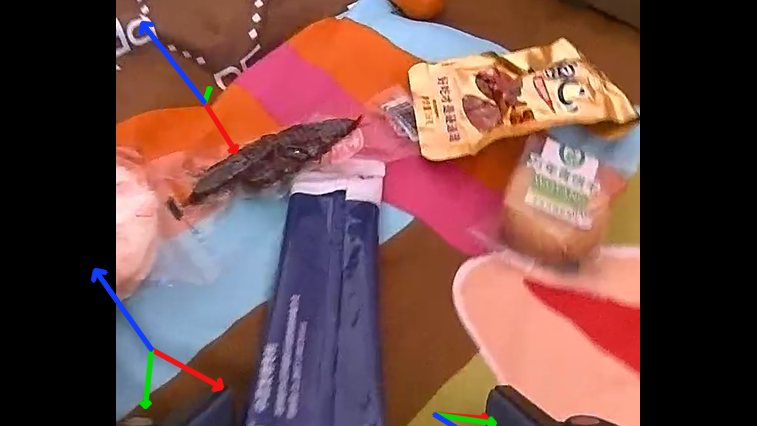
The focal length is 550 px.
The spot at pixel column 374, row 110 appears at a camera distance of 273mm.
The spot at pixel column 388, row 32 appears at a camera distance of 304mm.
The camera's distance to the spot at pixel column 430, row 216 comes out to 240mm.
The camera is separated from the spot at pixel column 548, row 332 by 200mm.
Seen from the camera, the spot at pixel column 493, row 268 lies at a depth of 227mm.
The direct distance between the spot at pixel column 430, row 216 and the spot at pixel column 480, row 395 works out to 90mm.
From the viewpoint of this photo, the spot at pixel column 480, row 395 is 173mm away.
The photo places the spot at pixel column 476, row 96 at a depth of 264mm.
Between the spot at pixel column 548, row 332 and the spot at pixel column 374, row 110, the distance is 139mm.
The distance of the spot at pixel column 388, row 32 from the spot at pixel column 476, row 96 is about 75mm.
